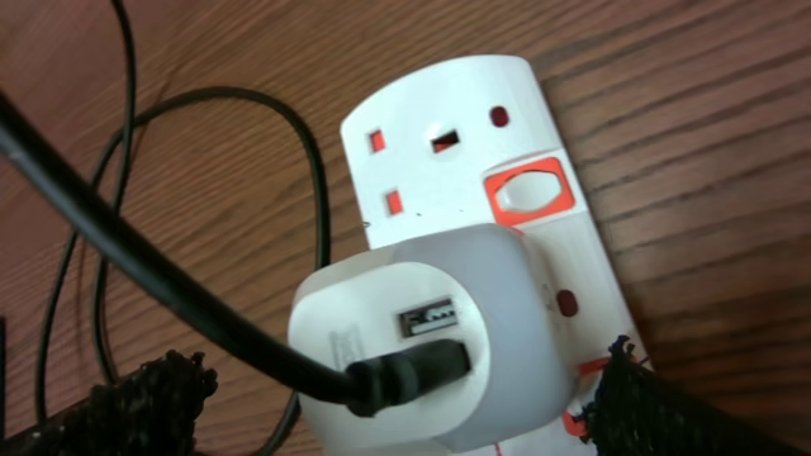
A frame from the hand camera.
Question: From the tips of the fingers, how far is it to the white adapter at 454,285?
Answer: The distance from the fingertips to the white adapter at 454,285 is 2.7 centimetres.

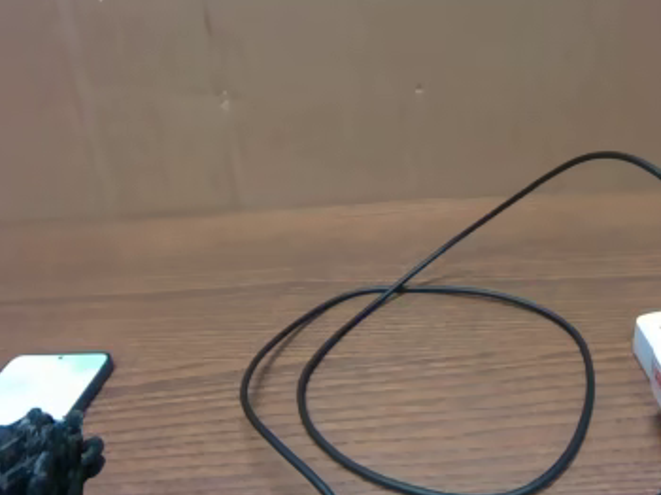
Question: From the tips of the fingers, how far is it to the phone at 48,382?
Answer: The distance from the fingertips to the phone at 48,382 is 39.4 centimetres.

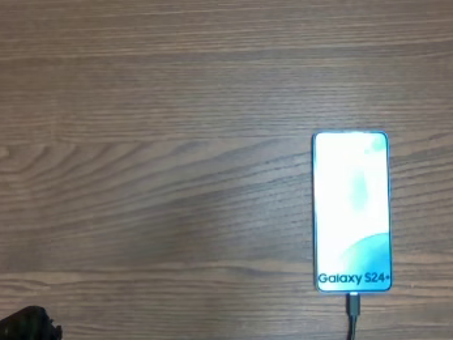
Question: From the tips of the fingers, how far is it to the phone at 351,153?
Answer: The distance from the fingertips to the phone at 351,153 is 34.2 centimetres.

